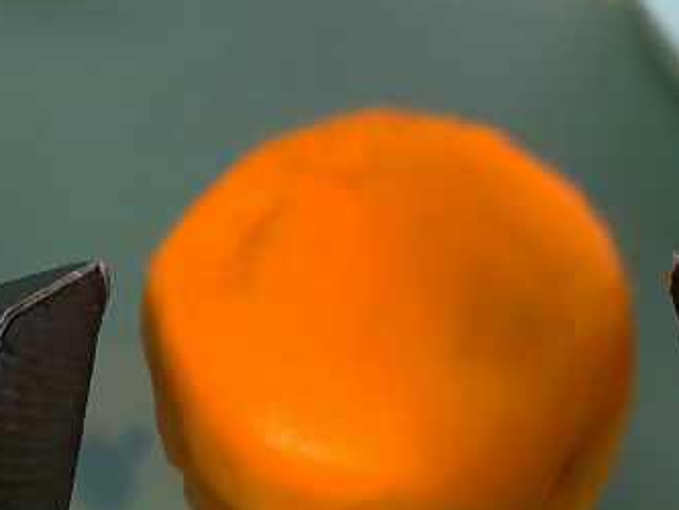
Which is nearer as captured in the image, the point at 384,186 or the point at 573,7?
the point at 384,186

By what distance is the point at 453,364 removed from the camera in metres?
0.08

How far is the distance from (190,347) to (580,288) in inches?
1.64

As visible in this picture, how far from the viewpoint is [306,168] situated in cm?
9.6

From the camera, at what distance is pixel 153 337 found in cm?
8.9

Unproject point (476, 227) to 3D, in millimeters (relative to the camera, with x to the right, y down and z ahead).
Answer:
(15, -3, 90)

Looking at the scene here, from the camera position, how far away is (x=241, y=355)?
3.24 inches

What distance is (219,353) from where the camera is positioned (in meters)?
0.08

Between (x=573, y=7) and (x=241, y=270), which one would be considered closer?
(x=241, y=270)

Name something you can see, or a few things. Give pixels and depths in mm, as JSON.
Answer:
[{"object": "orange fruit", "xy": [392, 355], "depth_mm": 82}]

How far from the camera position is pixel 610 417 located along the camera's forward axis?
0.281ft

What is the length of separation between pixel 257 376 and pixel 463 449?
21 millimetres

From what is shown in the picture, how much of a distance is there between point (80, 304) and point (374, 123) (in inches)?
1.64

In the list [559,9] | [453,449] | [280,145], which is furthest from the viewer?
[559,9]

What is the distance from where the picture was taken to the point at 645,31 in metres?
0.18

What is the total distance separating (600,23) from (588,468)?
129mm

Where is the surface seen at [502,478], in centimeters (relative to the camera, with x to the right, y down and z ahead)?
(1.6, 2.1, 7.8)

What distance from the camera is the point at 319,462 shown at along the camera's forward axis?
7.7 centimetres
